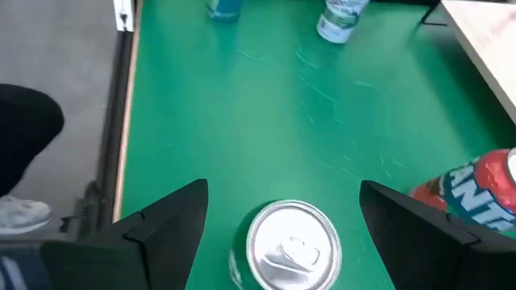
If you kept only the pixel columns with index below width / 2, would the red can @ (x=472, y=192) still be visible? no
To give the red can @ (x=472, y=192) more sideways clearance from the green Sprite can @ (x=285, y=254), which way should the red can @ (x=472, y=192) be slid in the image, left or right? right
